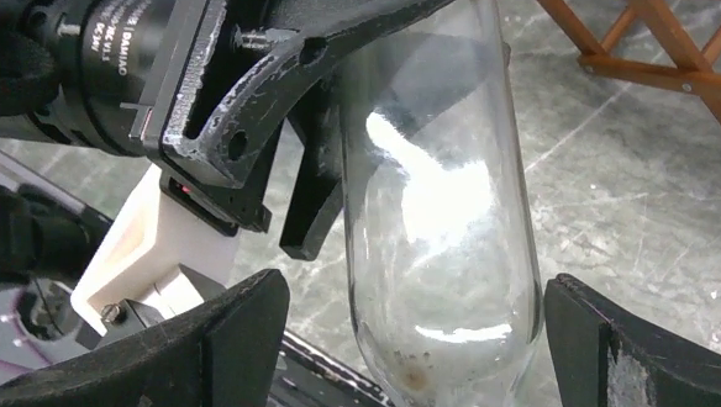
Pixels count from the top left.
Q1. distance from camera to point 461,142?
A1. 15.6 centimeters

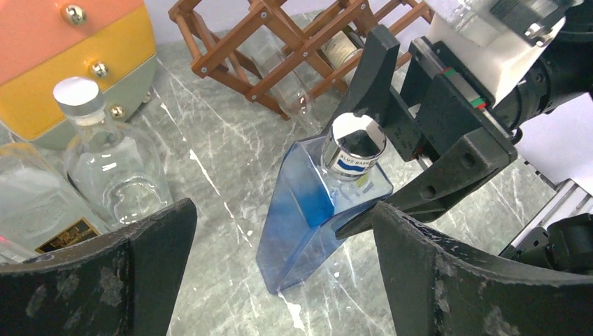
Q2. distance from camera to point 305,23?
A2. 76.6 centimeters

